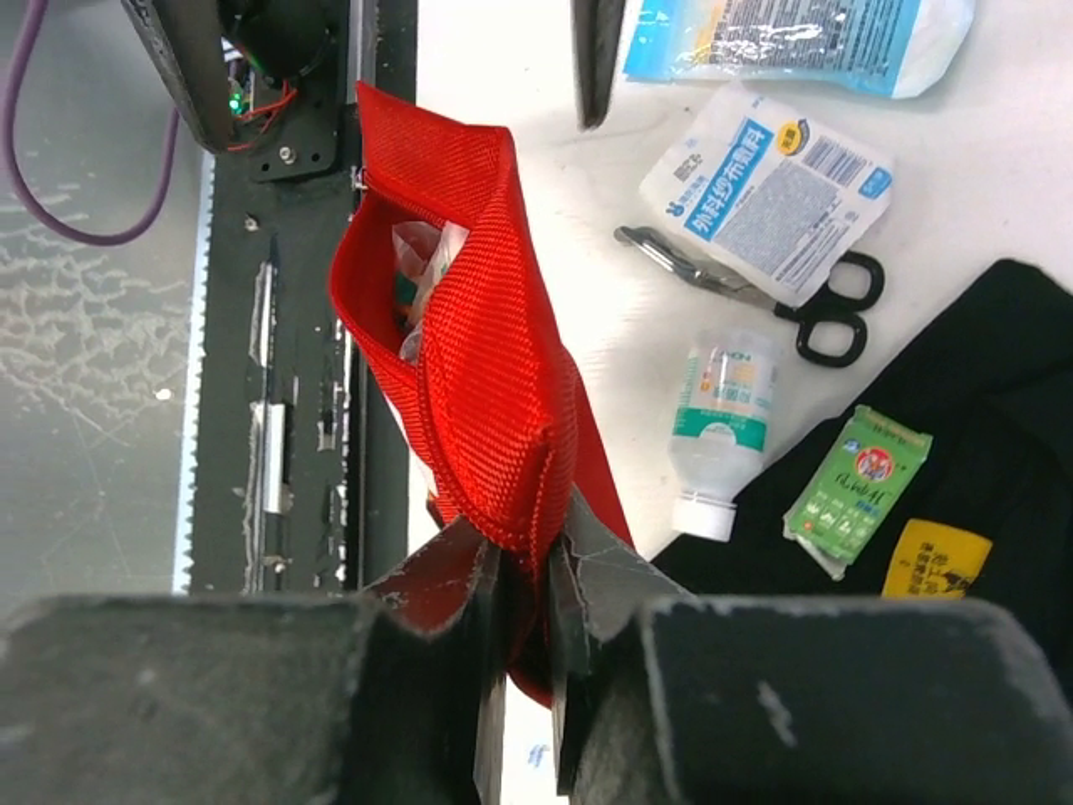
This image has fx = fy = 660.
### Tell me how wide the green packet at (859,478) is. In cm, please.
3.4 centimeters

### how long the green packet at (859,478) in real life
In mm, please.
71 millimeters

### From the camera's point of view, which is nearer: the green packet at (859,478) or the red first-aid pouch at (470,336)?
the red first-aid pouch

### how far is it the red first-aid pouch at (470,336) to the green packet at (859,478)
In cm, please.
24.1 centimeters

